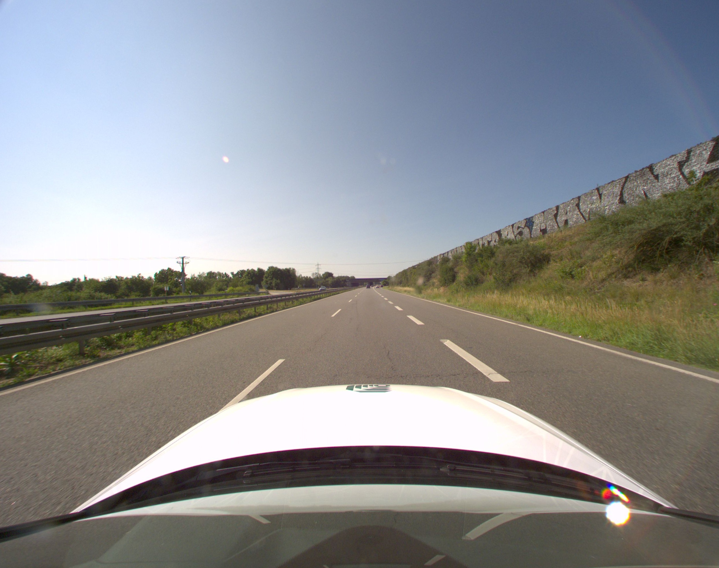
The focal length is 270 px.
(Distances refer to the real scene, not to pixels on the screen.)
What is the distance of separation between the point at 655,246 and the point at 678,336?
797cm

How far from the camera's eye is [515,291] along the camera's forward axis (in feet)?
60.8

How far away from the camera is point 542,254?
1836cm

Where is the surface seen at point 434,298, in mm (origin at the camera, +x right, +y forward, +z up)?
(6889, 26363, -1566)

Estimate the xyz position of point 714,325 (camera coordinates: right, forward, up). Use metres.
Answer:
(7.39, 5.67, -0.89)

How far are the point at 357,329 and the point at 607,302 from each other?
9760mm

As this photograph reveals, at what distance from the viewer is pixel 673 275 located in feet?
31.0

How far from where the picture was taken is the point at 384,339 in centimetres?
748

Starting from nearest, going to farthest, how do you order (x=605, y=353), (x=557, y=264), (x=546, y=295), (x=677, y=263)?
(x=605, y=353) < (x=677, y=263) < (x=546, y=295) < (x=557, y=264)

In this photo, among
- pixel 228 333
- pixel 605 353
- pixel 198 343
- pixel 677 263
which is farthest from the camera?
pixel 677 263

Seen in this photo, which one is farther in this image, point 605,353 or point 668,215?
point 668,215

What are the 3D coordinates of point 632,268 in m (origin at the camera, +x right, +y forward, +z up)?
(11.49, 11.53, 0.61)

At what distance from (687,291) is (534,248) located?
1047 cm

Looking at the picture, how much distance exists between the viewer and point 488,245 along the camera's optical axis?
2945 cm

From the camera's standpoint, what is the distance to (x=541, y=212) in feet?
76.1

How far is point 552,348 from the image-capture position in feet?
20.4

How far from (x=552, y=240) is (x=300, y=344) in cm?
2058

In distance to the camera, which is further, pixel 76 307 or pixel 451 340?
pixel 76 307

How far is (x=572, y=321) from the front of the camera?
852 cm

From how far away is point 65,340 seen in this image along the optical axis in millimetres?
5861

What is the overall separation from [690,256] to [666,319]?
4937mm

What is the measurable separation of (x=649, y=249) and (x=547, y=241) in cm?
930

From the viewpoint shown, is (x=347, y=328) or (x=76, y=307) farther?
(x=76, y=307)
